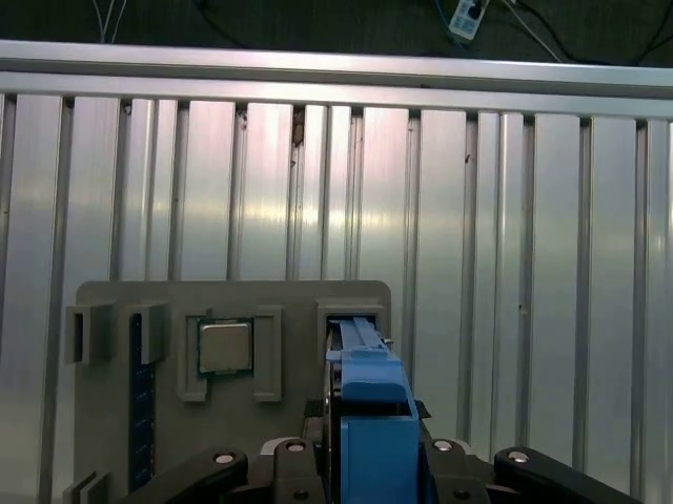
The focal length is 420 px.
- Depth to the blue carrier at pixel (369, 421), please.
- 11.9 centimetres.
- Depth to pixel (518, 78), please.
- 28.8 centimetres.
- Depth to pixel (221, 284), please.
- 27.3 centimetres.
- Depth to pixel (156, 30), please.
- 115.3 centimetres.
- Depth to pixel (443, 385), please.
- 28.1 centimetres.
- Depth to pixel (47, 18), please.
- 115.8 centimetres.
